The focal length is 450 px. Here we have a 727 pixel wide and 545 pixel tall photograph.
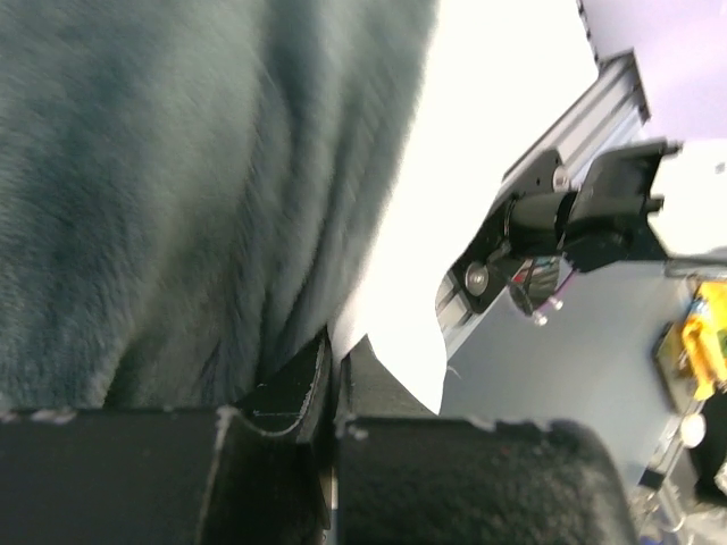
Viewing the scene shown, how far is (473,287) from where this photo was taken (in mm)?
410

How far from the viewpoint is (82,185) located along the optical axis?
10.6 centimetres

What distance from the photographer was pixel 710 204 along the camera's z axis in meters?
0.27

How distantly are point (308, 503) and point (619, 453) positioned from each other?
2.214 ft

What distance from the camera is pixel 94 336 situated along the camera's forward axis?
105 millimetres

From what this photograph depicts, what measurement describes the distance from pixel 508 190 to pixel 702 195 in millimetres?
175

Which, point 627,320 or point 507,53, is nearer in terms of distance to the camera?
point 507,53

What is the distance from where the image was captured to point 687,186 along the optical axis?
281mm

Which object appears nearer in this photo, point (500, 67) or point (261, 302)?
point (261, 302)

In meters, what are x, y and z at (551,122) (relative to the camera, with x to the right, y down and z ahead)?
(0.203, -0.166, 0.473)

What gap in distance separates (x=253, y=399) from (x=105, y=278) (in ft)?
0.18

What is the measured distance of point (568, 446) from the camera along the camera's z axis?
31 millimetres

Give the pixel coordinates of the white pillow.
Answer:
(392,341)

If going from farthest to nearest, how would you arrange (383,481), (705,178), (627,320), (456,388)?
(627,320) > (456,388) > (705,178) > (383,481)

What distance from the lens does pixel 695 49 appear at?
501 millimetres

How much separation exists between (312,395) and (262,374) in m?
0.04

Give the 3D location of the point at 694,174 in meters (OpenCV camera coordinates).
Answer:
(0.213, -0.066, 0.282)

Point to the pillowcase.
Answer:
(170, 170)

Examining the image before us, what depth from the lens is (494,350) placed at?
441mm
